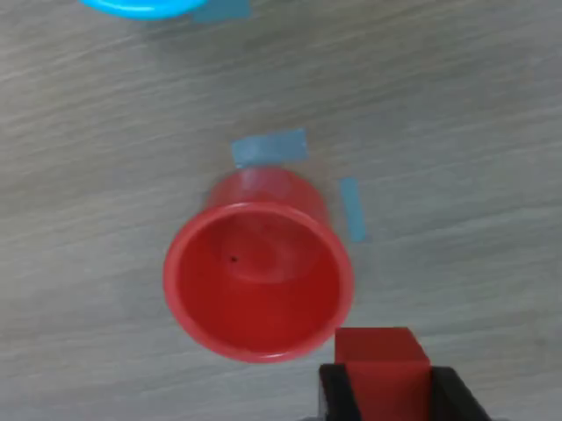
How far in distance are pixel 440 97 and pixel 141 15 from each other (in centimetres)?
16.6

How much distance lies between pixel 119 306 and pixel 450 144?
0.772 ft

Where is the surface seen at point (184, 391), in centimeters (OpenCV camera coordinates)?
(-6.9, 13.0, 39.2)

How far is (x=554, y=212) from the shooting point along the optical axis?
12.81 inches

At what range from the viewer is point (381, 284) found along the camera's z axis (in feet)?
1.15

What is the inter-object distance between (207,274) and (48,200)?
11.0 cm

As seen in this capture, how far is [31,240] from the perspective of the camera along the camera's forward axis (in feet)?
1.13

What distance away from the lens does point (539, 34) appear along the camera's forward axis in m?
0.28

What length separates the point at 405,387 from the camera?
15.2cm

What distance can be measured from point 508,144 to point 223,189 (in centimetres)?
16.4

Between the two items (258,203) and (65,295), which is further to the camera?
(65,295)

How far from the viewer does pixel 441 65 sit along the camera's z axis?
0.958 feet

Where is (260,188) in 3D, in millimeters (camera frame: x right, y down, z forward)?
(-10, -12, 273)

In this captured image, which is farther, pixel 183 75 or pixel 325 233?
pixel 183 75

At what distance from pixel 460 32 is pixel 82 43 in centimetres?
20.1

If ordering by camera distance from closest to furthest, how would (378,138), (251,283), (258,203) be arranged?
(258,203) → (378,138) → (251,283)

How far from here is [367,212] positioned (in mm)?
329

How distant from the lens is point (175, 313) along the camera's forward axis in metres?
0.28

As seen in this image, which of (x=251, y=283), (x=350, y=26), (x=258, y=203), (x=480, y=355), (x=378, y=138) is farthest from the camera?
(x=480, y=355)

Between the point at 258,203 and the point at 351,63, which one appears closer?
the point at 258,203

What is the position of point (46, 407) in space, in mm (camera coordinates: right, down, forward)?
(-173, 145, 401)

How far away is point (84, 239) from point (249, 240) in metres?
0.10

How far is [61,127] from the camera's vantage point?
1.025 feet
